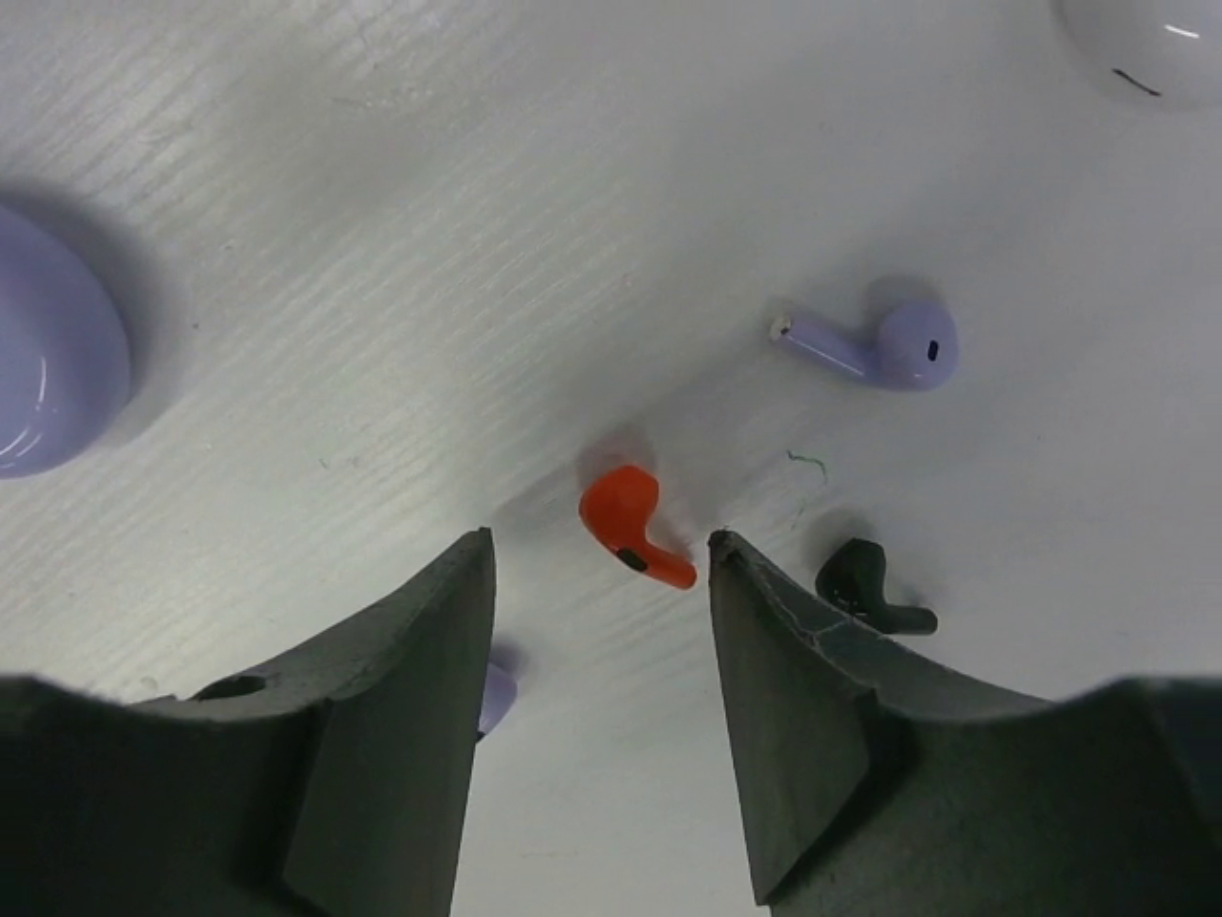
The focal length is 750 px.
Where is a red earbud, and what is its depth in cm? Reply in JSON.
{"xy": [631, 526], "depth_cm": 14.5}
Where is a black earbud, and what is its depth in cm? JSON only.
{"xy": [869, 589], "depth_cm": 15.1}
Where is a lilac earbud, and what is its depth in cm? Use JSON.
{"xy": [879, 344], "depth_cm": 13.2}
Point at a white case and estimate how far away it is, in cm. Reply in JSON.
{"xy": [1156, 39], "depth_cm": 10.4}
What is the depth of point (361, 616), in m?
0.099
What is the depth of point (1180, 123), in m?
0.122
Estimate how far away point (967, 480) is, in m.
0.152
